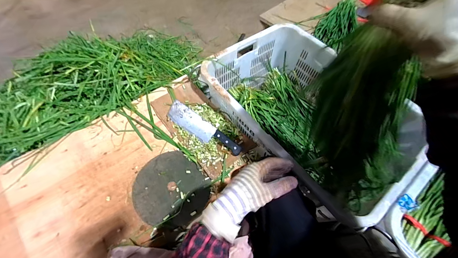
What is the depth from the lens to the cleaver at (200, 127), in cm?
65.6
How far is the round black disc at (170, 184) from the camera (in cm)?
57.6
